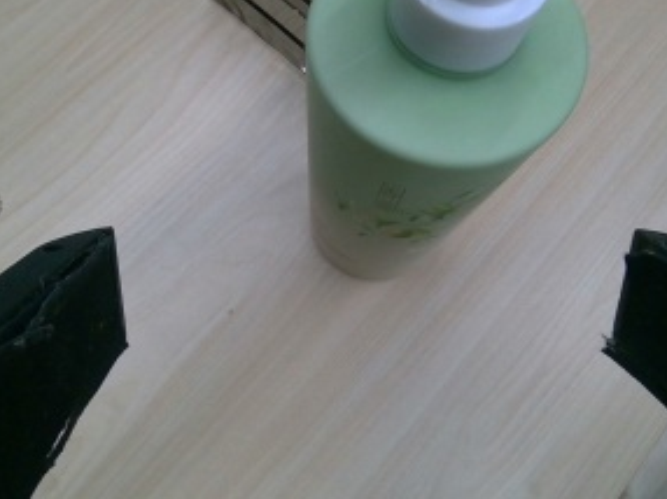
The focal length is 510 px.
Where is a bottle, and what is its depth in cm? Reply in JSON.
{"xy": [446, 43], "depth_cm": 11.9}
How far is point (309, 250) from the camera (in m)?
0.31
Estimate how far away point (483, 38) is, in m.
0.12
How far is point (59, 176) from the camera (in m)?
0.32
